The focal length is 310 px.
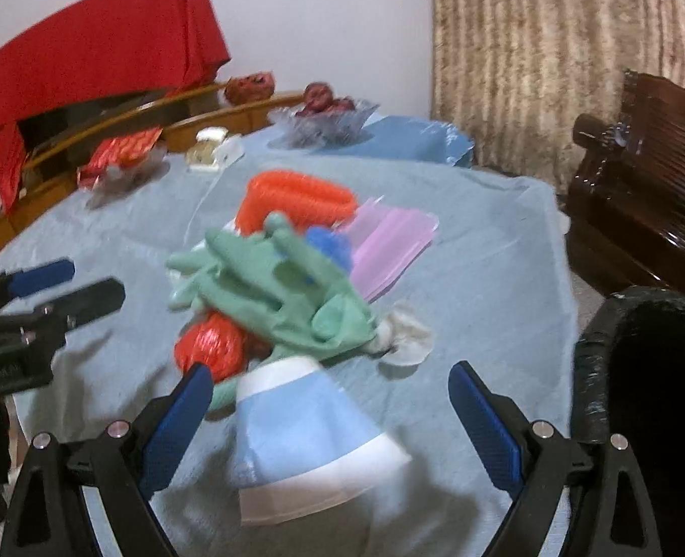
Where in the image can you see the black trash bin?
(653, 372)

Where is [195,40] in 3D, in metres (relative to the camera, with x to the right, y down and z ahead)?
(-0.597, -0.999, 0.889)

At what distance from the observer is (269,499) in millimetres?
109

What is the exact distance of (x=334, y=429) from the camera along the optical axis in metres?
0.134

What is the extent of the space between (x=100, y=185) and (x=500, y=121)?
2242 mm

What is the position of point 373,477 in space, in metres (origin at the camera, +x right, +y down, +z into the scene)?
(0.015, 0.092, 0.121)

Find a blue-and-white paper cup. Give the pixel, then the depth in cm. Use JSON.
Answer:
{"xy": [310, 442], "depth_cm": 12.8}

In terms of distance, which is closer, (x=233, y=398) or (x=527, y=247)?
(x=233, y=398)

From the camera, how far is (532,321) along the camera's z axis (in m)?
0.206

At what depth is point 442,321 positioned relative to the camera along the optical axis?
229 millimetres

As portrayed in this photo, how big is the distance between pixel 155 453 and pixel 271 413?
0.252 ft

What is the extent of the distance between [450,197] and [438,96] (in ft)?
7.449

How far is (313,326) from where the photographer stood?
0.592 feet

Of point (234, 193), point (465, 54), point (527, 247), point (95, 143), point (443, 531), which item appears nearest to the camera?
point (443, 531)

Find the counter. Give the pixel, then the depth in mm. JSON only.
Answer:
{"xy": [482, 235], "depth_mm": 316}

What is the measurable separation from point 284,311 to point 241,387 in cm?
5.2

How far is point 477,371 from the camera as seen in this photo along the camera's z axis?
0.188 m

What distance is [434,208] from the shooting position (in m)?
0.370

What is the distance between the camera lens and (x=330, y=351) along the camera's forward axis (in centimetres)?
18.2

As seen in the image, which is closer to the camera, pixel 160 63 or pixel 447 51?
pixel 160 63
